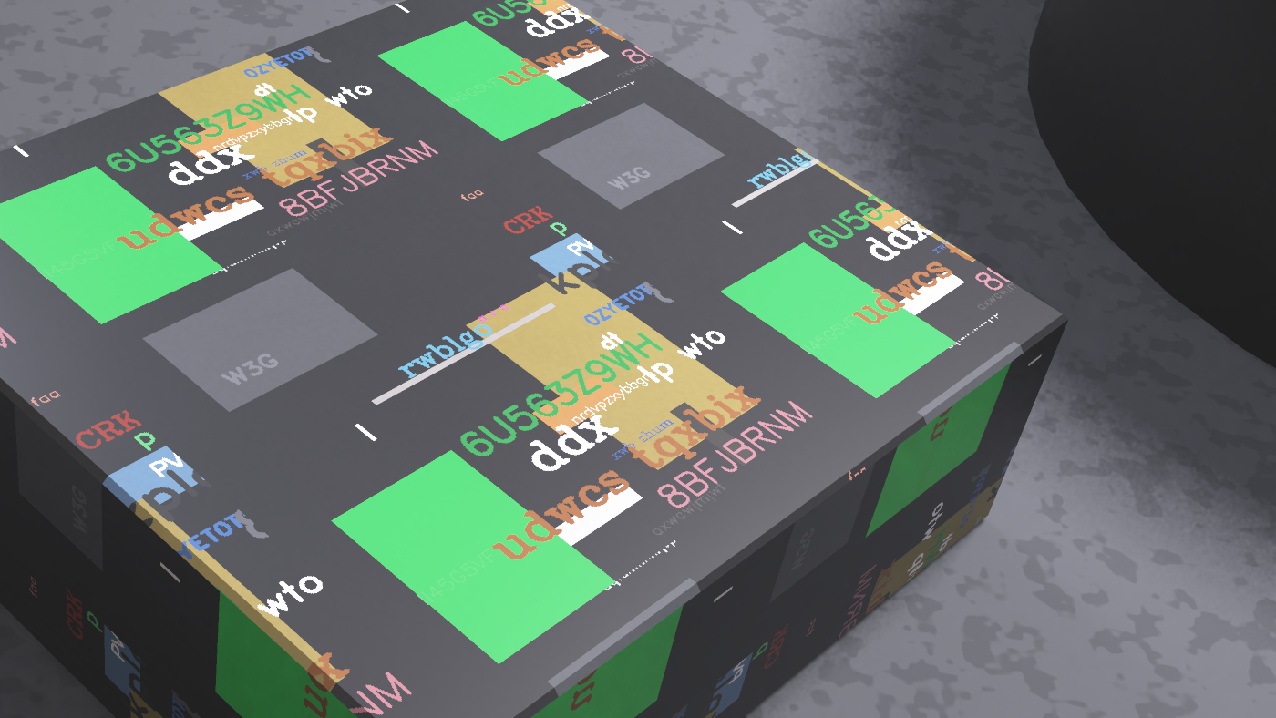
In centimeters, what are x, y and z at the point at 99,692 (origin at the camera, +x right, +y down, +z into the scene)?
(-6.6, 4.1, 23.5)

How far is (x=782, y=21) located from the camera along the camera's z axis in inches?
15.53

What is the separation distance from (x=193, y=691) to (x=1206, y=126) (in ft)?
0.657

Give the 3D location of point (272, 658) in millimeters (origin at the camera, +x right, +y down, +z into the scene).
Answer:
(-38, 31, 200)

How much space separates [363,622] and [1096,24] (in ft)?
0.691

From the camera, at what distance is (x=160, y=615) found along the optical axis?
0.702ft

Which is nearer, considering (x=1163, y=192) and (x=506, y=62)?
(x=506, y=62)

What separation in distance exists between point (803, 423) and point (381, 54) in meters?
0.092

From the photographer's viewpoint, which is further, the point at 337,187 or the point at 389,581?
the point at 337,187

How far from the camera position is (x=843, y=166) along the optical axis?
1.172ft

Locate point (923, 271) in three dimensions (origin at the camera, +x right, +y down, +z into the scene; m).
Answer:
(0.040, -0.012, 0.266)

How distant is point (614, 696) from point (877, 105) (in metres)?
0.193

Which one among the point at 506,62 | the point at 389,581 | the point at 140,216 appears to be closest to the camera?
the point at 389,581

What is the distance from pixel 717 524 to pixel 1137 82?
16.0 cm

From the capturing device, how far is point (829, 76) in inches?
15.01

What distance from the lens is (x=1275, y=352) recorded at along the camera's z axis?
33.1 centimetres

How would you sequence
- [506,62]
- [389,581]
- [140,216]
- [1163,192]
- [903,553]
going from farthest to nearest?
[1163,192], [506,62], [903,553], [140,216], [389,581]

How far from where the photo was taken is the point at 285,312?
0.236 meters

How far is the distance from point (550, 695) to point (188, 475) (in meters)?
0.049

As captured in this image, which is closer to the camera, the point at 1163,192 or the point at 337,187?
the point at 337,187

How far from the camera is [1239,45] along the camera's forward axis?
0.316m

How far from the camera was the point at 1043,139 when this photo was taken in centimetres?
37.6

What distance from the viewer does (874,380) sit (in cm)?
24.6
